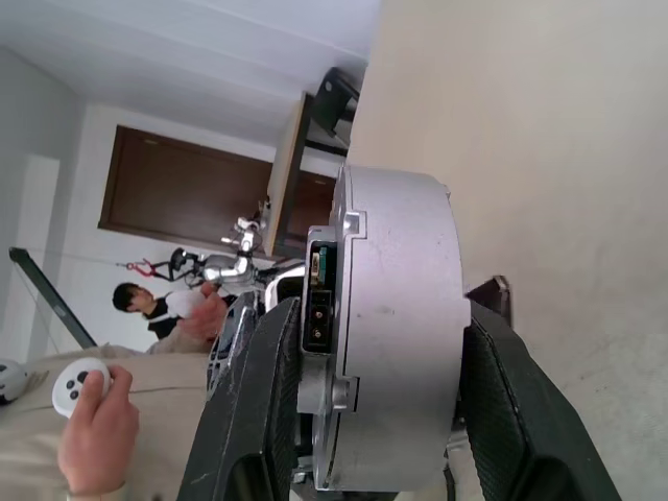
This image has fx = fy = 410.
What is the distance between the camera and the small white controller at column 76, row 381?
46.2 cm
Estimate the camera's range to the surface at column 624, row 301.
17.5 cm
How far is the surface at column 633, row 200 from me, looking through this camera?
18.1 cm
